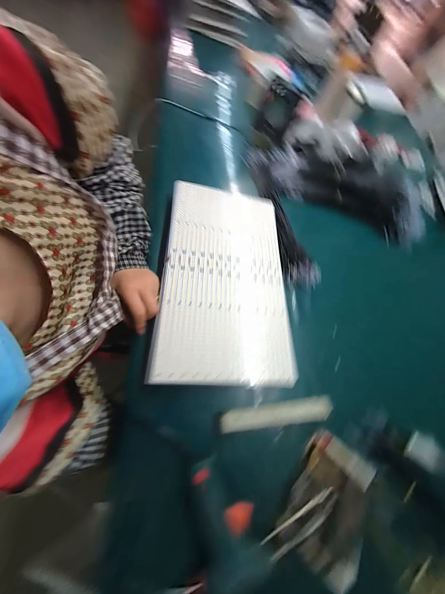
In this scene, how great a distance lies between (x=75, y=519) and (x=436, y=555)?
89.0cm

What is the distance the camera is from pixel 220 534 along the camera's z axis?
0.852 feet

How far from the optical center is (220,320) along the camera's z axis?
0.344 metres

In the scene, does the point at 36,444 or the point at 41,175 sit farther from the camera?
the point at 36,444

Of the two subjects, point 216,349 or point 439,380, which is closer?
point 216,349

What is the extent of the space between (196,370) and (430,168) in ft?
4.088

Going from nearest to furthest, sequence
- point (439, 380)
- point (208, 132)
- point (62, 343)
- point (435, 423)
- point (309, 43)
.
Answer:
point (62, 343)
point (435, 423)
point (439, 380)
point (208, 132)
point (309, 43)

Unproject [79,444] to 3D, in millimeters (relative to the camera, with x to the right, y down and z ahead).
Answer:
(-192, 198, 264)

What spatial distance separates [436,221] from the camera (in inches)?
27.77

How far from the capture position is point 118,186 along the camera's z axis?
12.91 inches

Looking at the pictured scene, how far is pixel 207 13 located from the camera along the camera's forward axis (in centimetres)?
80.2

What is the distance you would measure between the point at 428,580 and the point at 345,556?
0.134m

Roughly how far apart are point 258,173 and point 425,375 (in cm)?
70.2

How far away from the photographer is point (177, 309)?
0.334 metres

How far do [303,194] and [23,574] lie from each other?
1.238 m

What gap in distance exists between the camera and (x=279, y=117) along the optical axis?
582 millimetres

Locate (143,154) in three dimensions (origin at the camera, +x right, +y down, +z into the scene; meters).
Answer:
(-0.282, -0.508, 0.699)

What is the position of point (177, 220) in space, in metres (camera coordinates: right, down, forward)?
(-0.094, -0.157, 0.406)

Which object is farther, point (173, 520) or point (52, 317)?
point (173, 520)

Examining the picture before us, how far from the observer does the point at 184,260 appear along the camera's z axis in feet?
1.225

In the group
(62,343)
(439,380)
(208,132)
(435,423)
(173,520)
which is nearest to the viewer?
(62,343)

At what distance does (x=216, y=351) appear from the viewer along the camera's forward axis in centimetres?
32.0

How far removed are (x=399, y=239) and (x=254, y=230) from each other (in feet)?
1.529
